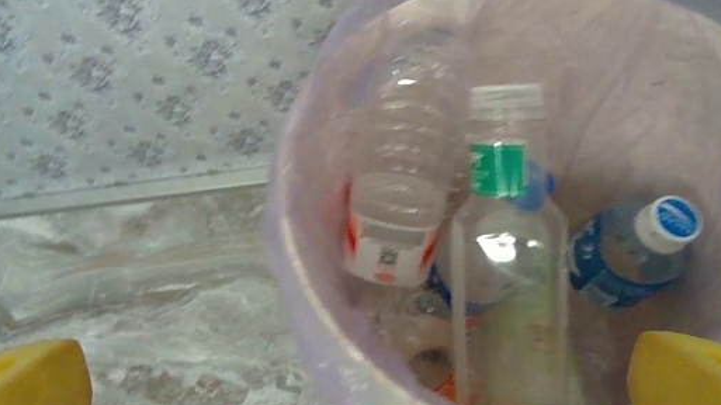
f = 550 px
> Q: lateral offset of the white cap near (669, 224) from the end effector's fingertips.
Right: 8 in
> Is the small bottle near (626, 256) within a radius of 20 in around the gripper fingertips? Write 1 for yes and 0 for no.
1
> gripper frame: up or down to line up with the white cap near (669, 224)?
Down
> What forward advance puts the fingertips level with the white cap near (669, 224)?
About 8 in
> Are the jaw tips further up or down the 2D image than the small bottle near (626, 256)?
Down
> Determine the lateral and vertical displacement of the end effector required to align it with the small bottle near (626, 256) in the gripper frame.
Right: 7 in, down: 6 in
